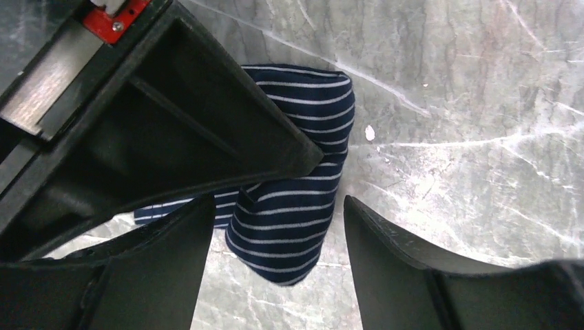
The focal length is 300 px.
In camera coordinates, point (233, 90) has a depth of 10.1 cm.
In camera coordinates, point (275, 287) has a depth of 19.6 cm.
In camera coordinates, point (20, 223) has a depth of 8.2 cm.
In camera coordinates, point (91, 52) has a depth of 7.4 cm.
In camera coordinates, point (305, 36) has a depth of 15.9 cm.
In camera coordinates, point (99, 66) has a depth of 7.5 cm.
